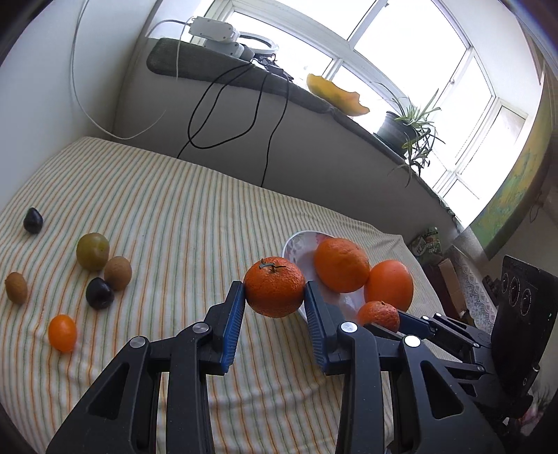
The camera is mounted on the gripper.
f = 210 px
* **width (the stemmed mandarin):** 0.033 m
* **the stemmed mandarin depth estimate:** 0.110 m
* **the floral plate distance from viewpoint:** 0.250 m
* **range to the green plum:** 0.127 m
